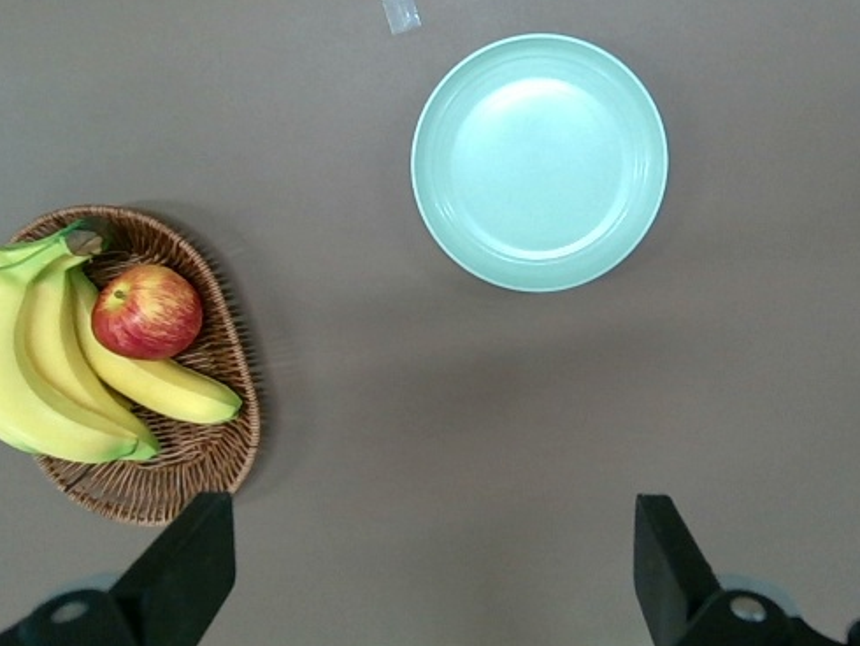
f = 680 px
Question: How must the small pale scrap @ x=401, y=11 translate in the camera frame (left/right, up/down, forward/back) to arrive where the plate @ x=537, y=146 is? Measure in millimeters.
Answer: 107 mm to the right; 103 mm down; 13 mm forward

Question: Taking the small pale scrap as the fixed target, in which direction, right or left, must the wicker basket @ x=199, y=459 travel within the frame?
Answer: Right

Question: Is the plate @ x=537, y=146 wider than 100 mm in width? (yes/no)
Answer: Yes

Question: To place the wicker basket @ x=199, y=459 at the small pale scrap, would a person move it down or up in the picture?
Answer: Up

